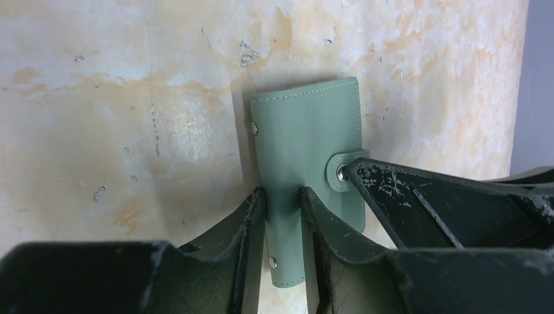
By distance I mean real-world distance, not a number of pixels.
**Question:** What distance separates pixel (306, 210) from pixel (230, 61)?
**Answer:** 0.077 meters

**Question:** What distance separates pixel (188, 277) from pixel (248, 172)?
**Answer:** 0.105 meters

**Question:** What distance separates pixel (148, 78) from pixel (192, 22)?
**Answer:** 0.031 meters

**Question:** Is distance camera to pixel (248, 172) smaller than 0.3 meters? Yes or no?
**Answer:** yes

**Question:** What's the camera's distance to pixel (188, 277)?
**Answer:** 0.043 meters

